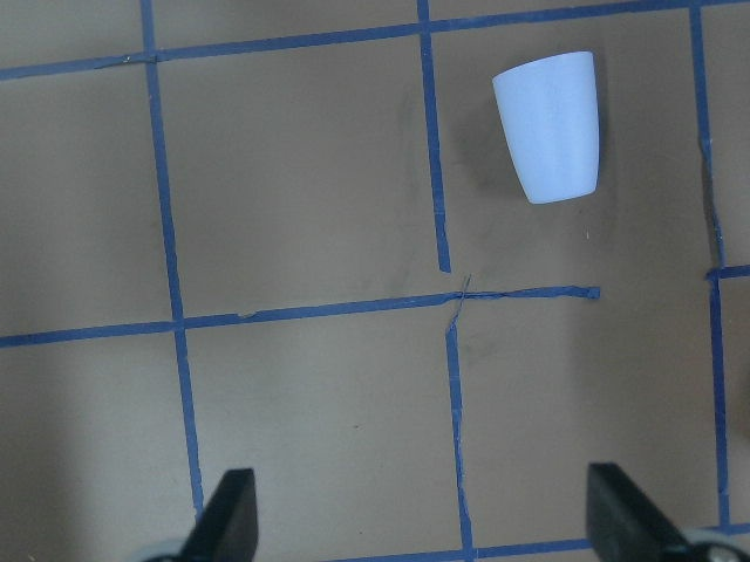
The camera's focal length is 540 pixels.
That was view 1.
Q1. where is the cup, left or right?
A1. right

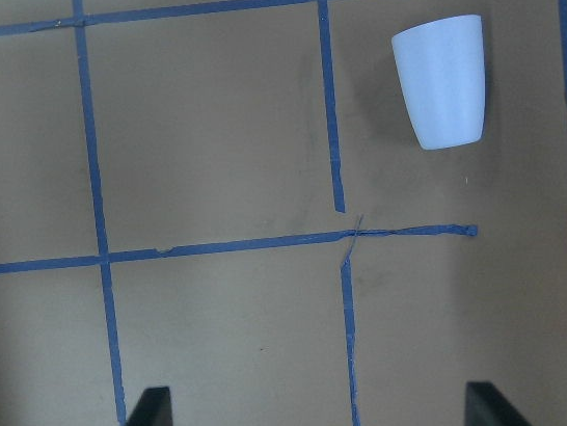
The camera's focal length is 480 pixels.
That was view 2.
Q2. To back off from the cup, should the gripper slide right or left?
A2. left

